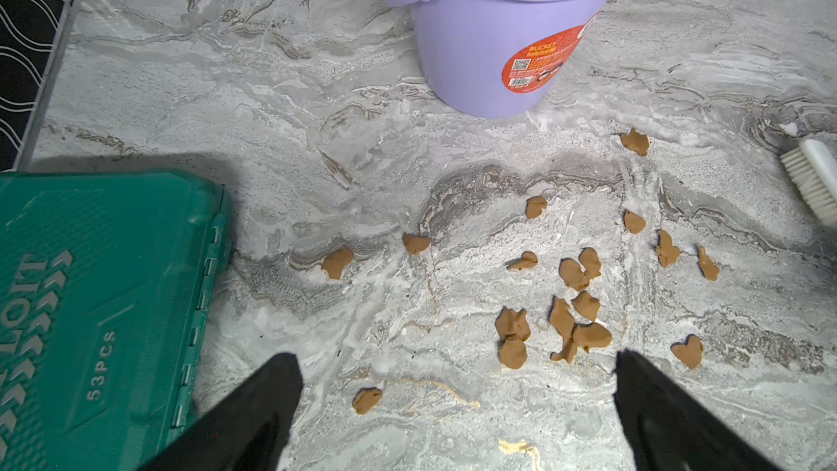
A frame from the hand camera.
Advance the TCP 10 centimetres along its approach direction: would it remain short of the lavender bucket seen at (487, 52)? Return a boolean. True
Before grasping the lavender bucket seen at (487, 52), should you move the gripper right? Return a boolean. True
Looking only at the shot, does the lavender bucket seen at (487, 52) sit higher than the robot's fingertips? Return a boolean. True
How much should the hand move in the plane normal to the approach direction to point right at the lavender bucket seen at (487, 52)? Right 2.0 centimetres, up 6.1 centimetres
